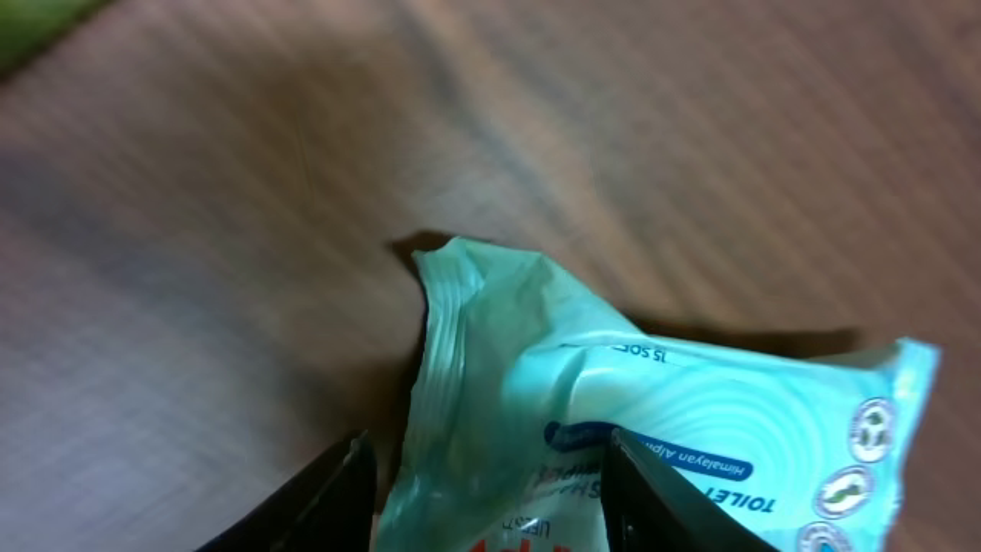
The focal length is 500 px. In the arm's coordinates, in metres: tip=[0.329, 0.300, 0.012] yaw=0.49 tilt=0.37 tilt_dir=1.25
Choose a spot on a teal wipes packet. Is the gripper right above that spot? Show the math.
Teal wipes packet: pixel (613, 414)
Going straight down, the gripper lands at: (479, 445)
Offset right in the image ≈ 0.026 m
Offset up in the image ≈ 0.006 m
Image right, in the arm's axes = (cos(yaw), sin(yaw)) = (cos(0.49), sin(0.49)) = (0.882, 0.471)
Image up, in the arm's axes = (-sin(yaw), cos(yaw)) = (-0.471, 0.882)
Move = offset right × image right + offset up × image up = 0.026 × (0.882, 0.471) + 0.006 × (-0.471, 0.882) = (0.020, 0.018) m
New position = tip + move = (0.329, 0.300) + (0.020, 0.018) = (0.349, 0.318) m
Length of the move = √(0.020² + 0.018²) = 0.027 m
Lined up (within 0.02 m)? 0.027 ≥ 0.02, so no
